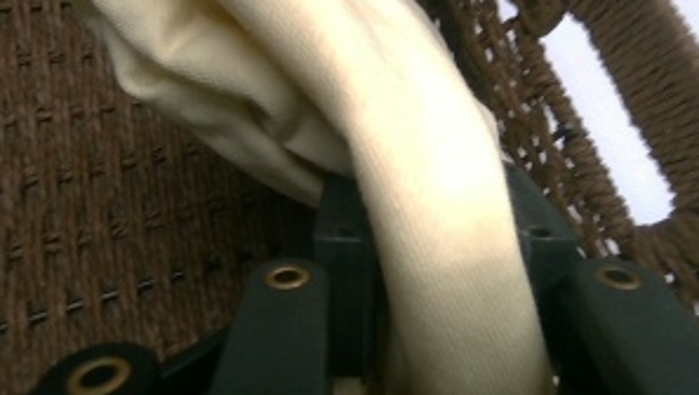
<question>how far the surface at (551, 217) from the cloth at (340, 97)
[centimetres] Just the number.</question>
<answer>4.2</answer>
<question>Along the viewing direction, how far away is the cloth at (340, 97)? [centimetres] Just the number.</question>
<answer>7.6</answer>
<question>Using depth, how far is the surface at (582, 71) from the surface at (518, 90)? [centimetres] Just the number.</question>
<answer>10.6</answer>
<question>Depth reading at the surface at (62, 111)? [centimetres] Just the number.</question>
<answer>19.9</answer>
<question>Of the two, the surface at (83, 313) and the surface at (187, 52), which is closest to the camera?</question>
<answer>surface at (187, 52)</answer>
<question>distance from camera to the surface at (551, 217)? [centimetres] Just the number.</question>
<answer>8.7</answer>
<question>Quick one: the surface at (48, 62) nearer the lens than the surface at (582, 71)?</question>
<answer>yes</answer>
